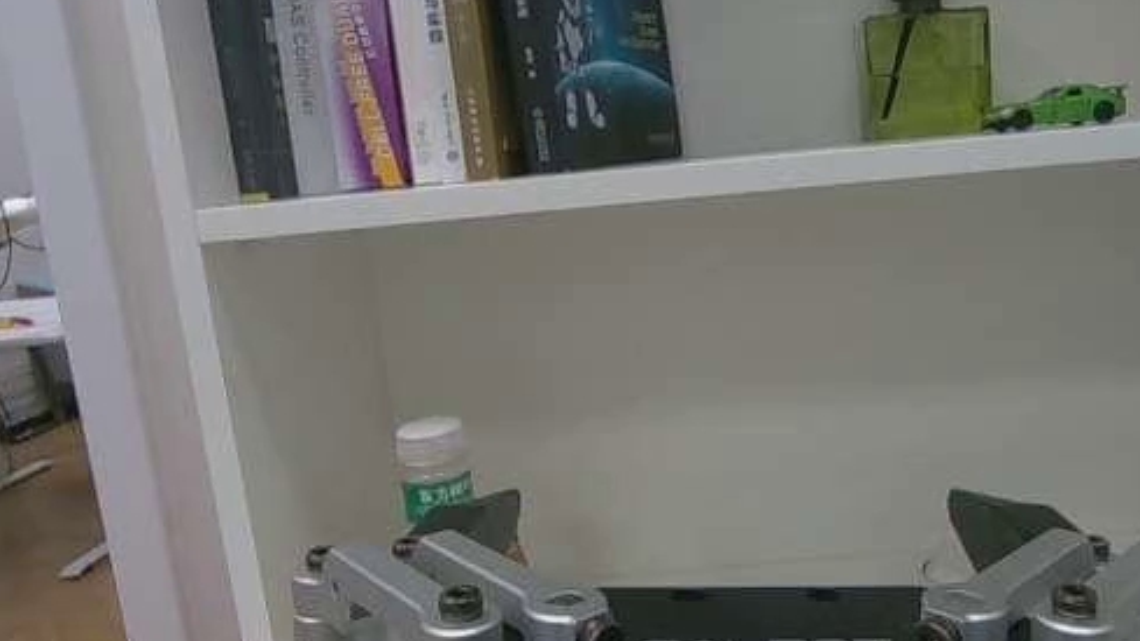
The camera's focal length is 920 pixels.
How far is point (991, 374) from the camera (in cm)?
73.8
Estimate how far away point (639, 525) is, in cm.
76.4
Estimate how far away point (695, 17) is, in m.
0.691
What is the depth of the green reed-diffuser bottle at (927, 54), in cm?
65.8
